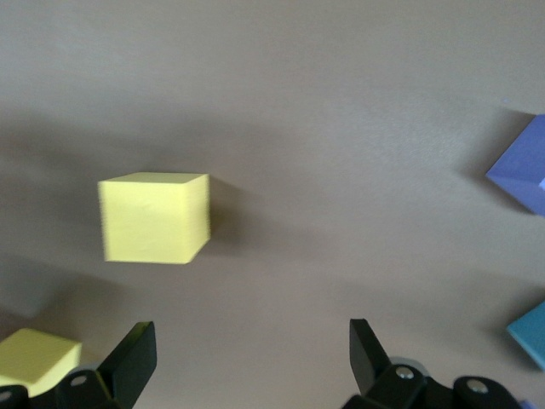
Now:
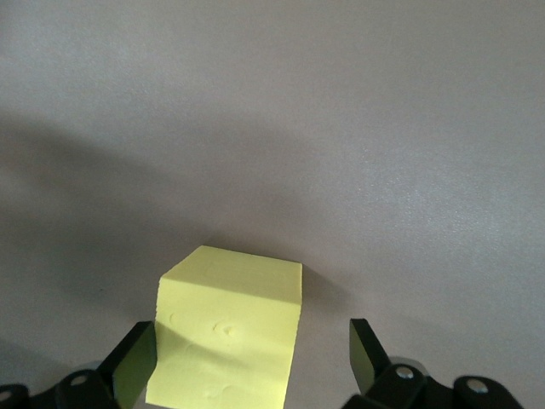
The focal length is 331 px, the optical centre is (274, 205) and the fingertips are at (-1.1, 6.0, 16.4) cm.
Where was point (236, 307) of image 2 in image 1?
[150, 191]
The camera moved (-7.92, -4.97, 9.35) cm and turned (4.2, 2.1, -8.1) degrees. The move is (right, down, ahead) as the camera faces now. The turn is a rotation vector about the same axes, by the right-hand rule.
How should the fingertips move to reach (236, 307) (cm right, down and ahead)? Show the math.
Match in image 1: (150, 191)
Lens distortion: small
With the camera's turn undone = (150, 191) rotated by (-4.2, -2.1, 8.1) degrees = (138, 197)
Parallax in y = 197 - 307 = -110 px
Pixels from centre = 197 - 205 = -8 px
Depth = (focal length * move down - pixels from centre * move ahead) / parallax = (331 * (-4.97) - (-8) * 9.35) / (-110) = (-1645.07 - (-74.8)) / (-110) = -1570.27 / (-110) = 14.3 cm
Right of the camera = (x - centre x) * depth / focal length = (236 - 274) * 14.3 / 331 = -1.6 cm
Down from the camera = (y - centre y) * depth / focal length = (307 - 205) * 14.3 / 331 = 4.4 cm
Offset = (right, down, depth) - fingertips = (-1.6, 4.4, 14.3) - (-1.1, 6.0, 16.4) = (-0.5, -1.6, -2.1) cm
Between the fingers? maybe
